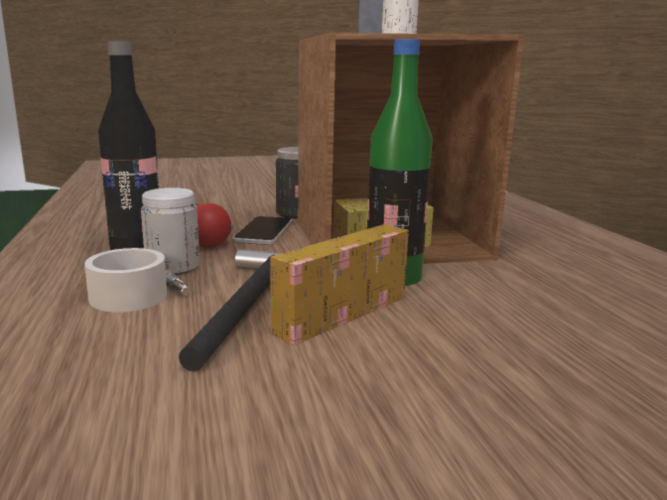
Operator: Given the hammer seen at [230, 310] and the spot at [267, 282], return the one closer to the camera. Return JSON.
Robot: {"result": "hammer seen at [230, 310]"}
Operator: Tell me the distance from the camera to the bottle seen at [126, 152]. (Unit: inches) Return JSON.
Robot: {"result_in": 29.8}
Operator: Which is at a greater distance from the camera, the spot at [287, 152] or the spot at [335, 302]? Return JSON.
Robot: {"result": "spot at [287, 152]"}
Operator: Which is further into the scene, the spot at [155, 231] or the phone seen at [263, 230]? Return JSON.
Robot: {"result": "phone seen at [263, 230]"}
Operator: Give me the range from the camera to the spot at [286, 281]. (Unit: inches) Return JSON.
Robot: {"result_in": 22.7}
